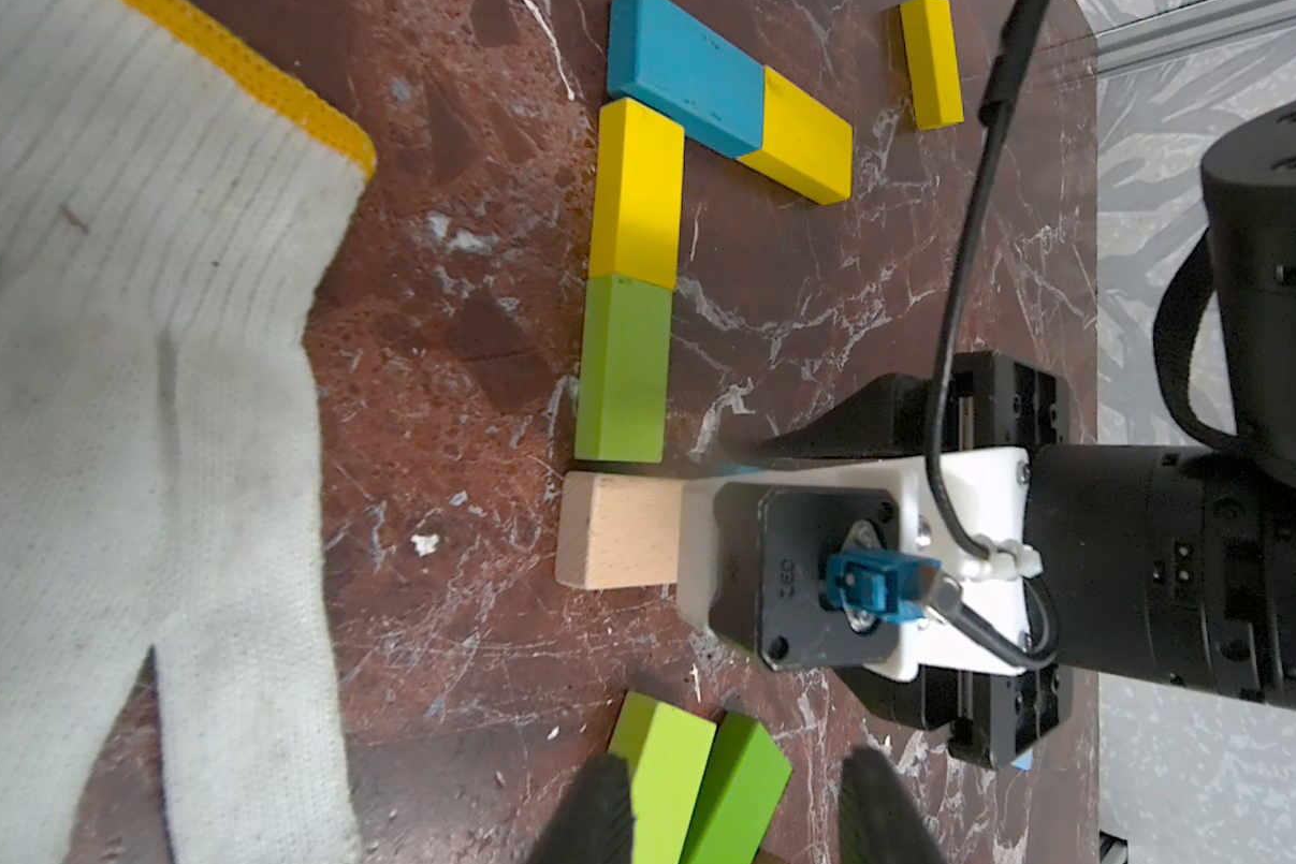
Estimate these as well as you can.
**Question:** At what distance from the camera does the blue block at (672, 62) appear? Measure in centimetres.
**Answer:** approximately 22.4 cm

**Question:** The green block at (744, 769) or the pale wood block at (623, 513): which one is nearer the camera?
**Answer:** the pale wood block

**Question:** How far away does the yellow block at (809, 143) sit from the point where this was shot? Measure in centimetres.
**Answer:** approximately 28.0 cm

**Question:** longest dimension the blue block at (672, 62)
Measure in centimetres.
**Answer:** approximately 6.2 cm

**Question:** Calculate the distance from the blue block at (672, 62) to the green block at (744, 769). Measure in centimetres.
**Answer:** approximately 21.4 cm

